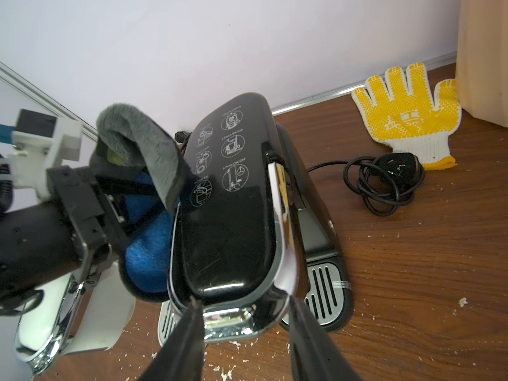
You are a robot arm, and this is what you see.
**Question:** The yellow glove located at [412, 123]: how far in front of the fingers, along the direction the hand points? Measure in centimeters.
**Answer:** 29.7 cm

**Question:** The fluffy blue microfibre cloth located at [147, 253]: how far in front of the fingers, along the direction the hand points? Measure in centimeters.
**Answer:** 9.0 cm

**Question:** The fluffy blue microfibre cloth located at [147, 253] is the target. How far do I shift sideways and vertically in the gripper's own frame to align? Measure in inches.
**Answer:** 3.3 in left; 1.9 in down

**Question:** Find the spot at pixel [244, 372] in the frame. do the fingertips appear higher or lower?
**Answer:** Higher

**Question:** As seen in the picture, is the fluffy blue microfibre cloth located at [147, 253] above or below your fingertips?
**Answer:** Above

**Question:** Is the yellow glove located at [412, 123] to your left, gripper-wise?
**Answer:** No

